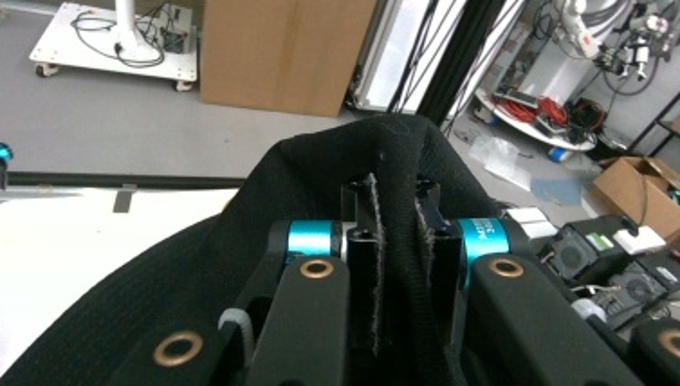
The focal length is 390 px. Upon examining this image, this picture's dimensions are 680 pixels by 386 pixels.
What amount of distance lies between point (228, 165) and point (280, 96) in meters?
0.560

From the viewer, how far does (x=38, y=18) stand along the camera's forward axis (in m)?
2.083

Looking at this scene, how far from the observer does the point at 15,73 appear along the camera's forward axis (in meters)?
1.709

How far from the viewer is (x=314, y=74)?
200.7cm

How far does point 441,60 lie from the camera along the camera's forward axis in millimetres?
1350

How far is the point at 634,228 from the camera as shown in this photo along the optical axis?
146.0 cm

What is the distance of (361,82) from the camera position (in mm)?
2109

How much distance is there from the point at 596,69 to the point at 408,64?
2533 mm

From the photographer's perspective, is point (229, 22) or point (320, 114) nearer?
point (229, 22)

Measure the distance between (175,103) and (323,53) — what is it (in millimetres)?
755

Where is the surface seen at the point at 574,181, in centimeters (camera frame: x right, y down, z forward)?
(153.8, -7.7, 253.4)

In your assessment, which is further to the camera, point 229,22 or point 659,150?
point 659,150

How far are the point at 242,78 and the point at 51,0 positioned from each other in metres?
1.238

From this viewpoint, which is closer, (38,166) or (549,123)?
(38,166)

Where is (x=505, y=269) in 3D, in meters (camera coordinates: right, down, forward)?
(0.030, 0.014, 0.071)

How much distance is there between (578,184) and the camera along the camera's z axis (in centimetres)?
251.6

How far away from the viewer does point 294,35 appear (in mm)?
1850
